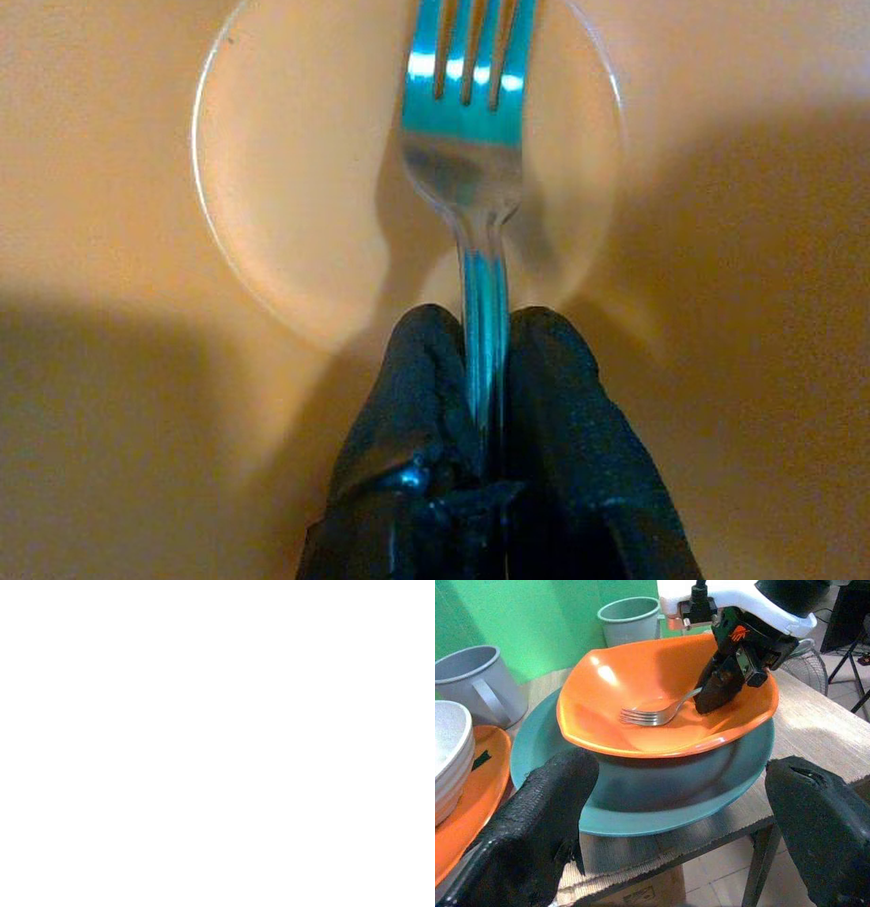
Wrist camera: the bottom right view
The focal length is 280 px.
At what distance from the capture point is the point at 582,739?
0.192 meters

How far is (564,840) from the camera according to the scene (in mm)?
74

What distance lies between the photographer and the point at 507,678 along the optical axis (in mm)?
321

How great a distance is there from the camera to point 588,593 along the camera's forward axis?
0.372m

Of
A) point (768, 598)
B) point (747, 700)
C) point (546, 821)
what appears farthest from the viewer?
point (747, 700)

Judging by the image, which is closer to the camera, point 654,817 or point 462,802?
point 654,817

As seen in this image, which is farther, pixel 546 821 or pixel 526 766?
pixel 526 766

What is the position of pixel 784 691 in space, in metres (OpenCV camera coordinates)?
(0.145, -0.059, 0.307)

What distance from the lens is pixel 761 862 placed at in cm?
44.5

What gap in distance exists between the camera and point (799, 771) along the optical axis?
0.276ft

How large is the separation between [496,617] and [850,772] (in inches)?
16.84

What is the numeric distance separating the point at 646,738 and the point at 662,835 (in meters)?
0.093

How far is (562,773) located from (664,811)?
0.423 ft

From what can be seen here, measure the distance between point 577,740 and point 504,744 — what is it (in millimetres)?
140

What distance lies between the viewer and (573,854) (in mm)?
81

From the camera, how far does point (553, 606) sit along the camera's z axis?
369 mm

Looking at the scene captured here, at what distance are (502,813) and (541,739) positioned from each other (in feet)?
0.690

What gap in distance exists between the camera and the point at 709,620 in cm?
16.4

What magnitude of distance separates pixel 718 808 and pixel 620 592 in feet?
1.093

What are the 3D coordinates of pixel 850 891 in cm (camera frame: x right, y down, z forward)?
(4.3, 3.2, 6.0)

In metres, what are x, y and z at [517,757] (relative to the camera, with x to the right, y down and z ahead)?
(-0.120, 0.011, 0.242)

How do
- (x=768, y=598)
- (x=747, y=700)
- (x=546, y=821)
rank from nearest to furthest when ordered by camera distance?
(x=546, y=821)
(x=768, y=598)
(x=747, y=700)

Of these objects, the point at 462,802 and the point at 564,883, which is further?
the point at 462,802
